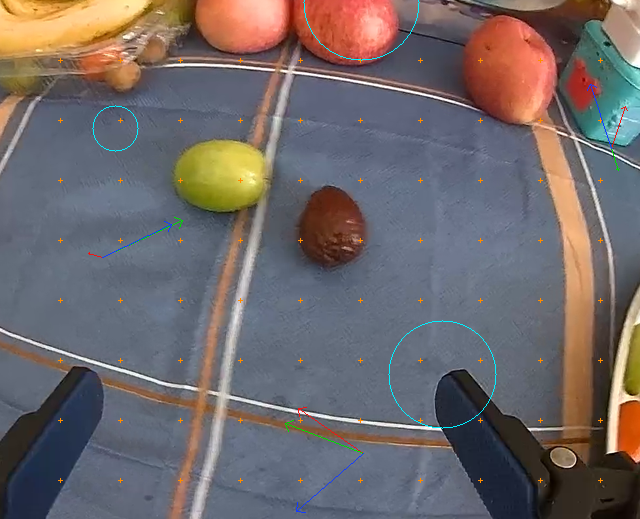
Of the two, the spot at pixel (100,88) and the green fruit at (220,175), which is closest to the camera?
the green fruit at (220,175)
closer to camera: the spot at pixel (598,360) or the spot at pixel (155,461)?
the spot at pixel (155,461)
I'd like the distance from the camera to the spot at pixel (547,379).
7.6 inches
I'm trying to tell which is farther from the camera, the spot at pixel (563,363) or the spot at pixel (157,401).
the spot at pixel (563,363)
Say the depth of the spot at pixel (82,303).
7.3 inches
